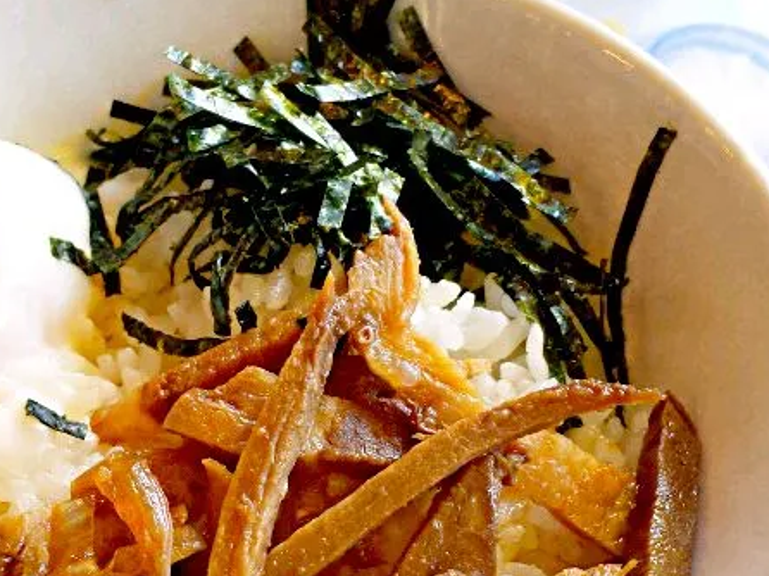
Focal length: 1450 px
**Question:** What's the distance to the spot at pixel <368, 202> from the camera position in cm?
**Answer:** 18.8 cm.

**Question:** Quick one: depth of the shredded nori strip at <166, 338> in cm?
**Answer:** 18.8 cm.

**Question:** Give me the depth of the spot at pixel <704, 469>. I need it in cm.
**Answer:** 16.8 cm.

